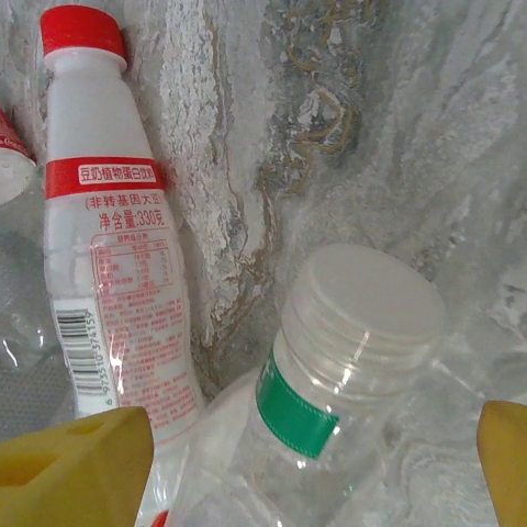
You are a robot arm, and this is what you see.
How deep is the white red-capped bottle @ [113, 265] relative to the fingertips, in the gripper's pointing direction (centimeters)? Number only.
7.6
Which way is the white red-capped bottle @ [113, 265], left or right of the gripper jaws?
left
